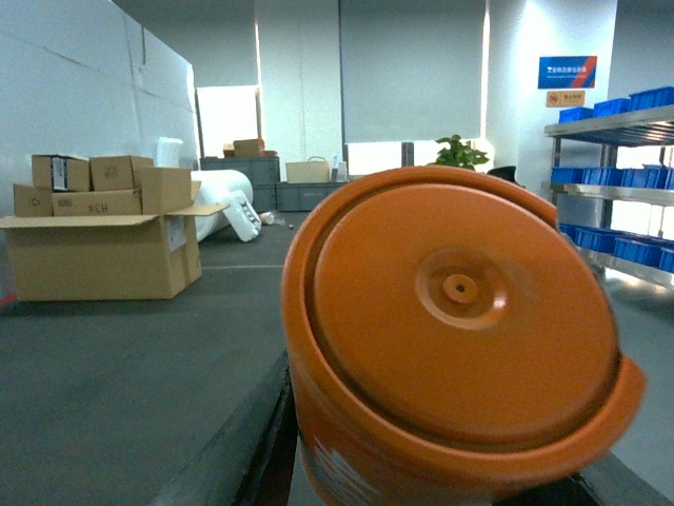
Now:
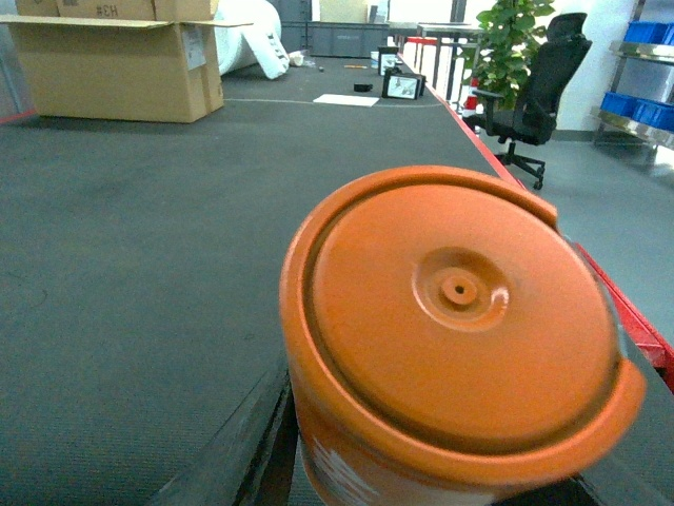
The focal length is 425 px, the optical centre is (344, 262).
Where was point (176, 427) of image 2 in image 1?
out of view
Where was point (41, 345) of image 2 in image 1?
out of view
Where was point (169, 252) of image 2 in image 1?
[151, 466]
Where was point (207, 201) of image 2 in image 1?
[189, 395]
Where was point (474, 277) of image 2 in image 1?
moved
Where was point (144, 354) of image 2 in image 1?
out of view
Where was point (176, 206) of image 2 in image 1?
[158, 403]
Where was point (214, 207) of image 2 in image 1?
[196, 401]
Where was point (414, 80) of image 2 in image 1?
hidden
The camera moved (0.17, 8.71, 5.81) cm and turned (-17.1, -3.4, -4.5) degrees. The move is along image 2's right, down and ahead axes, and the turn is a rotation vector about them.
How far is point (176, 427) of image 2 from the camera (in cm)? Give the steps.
Same point in image 1: out of view, so can't triangulate
Depth by eye ≈ 33.8 cm
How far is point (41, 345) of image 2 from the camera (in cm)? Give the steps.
Same point in image 1: out of view, so can't triangulate
Depth by eye ≈ 40.9 cm
